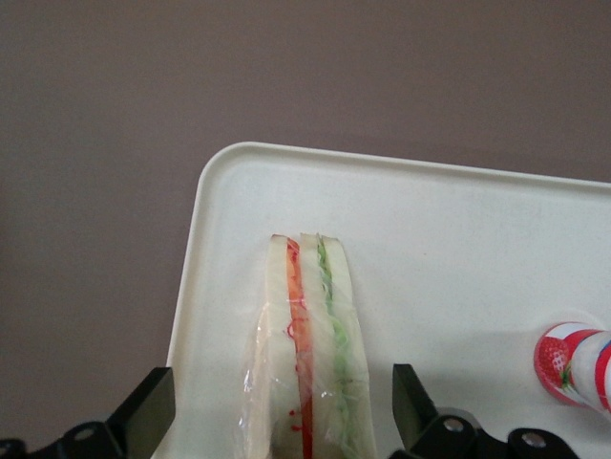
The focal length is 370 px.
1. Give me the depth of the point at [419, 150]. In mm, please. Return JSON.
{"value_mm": 260}
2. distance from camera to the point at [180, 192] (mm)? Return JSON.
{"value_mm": 261}
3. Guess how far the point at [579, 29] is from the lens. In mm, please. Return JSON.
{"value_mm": 271}
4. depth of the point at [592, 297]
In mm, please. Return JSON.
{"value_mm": 237}
